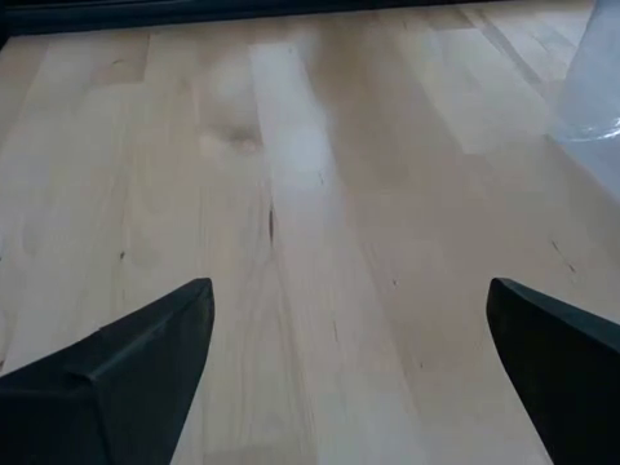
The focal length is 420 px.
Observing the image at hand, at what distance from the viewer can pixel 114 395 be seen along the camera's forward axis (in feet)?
0.204

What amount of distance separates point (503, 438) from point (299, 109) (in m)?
0.263

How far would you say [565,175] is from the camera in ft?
0.941

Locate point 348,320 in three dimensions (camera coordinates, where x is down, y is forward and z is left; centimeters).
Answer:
(4.6, 21.7, -2.0)

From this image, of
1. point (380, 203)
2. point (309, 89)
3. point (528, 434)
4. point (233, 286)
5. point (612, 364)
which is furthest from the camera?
point (309, 89)

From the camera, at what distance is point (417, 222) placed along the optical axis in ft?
0.853

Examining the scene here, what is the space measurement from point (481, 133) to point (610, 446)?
28.2cm

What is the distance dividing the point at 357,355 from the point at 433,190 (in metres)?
0.128

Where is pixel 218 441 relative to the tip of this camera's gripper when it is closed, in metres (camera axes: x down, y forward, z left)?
(0.071, 0.072, 0.051)

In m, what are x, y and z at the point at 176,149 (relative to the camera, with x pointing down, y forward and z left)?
(-0.061, 0.306, 0.097)

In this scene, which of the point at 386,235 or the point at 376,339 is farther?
the point at 386,235

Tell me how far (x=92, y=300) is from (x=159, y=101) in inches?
7.35

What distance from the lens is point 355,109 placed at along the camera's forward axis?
13.28 inches

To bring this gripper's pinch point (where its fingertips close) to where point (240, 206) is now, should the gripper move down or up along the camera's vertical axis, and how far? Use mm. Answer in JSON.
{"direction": "up", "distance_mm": 36}

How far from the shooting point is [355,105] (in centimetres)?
34.0

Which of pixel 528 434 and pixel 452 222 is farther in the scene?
pixel 452 222

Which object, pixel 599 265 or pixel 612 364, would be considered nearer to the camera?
pixel 612 364

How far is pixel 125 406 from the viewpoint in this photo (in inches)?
2.57

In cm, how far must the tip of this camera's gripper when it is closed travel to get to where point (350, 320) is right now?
11.2

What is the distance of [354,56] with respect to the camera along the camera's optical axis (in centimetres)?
39.2

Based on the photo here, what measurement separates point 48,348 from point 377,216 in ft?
0.634

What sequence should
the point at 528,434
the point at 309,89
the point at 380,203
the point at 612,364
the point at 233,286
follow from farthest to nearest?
the point at 309,89 > the point at 380,203 > the point at 233,286 > the point at 528,434 > the point at 612,364

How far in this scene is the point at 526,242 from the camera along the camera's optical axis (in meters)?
0.249

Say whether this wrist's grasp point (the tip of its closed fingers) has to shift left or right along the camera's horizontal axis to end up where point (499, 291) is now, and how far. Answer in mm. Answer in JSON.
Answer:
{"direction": "right", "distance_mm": 35}

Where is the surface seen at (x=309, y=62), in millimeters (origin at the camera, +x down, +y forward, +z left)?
(-156, 384, 0)

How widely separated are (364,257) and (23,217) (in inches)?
8.42

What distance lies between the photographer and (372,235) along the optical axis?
25.3cm
